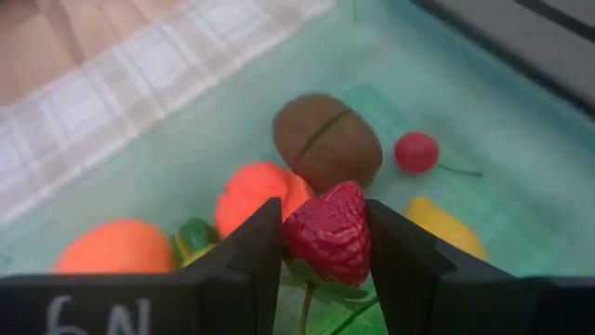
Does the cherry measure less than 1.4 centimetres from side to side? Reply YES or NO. NO
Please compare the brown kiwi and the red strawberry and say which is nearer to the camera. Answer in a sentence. Of the brown kiwi and the red strawberry, the one in front from the camera's view is the red strawberry.
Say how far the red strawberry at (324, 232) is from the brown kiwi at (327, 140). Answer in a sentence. The direct distance between the red strawberry and the brown kiwi works out to 6.9 centimetres.
